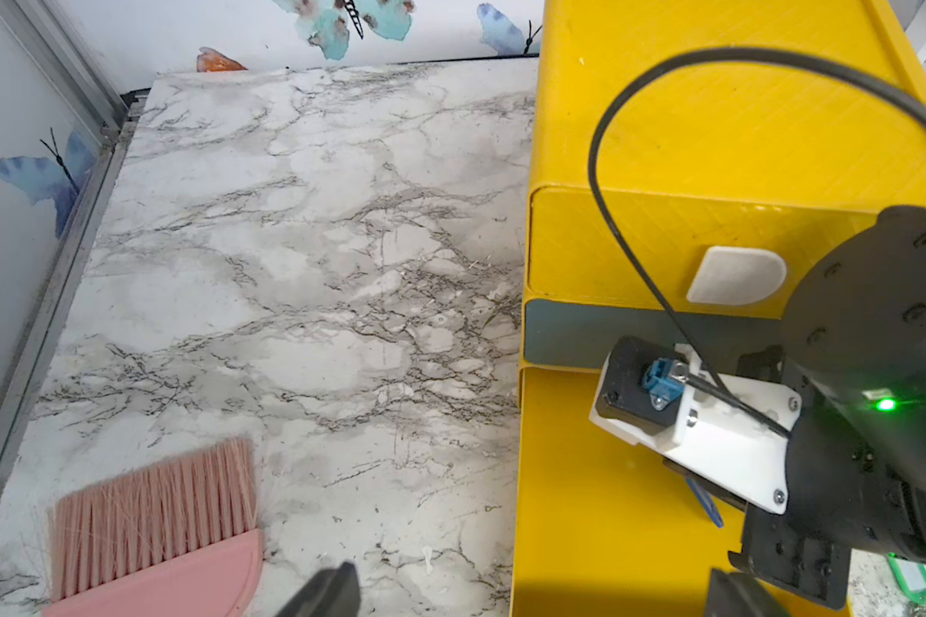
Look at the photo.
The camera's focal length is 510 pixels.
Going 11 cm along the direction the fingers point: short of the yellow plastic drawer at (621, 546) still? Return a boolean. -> True
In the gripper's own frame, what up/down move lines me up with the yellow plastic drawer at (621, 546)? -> Down by 20 cm
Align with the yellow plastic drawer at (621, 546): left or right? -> Right
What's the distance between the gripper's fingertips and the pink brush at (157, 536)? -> 34 cm
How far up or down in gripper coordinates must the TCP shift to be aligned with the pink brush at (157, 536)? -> Down by 19 cm
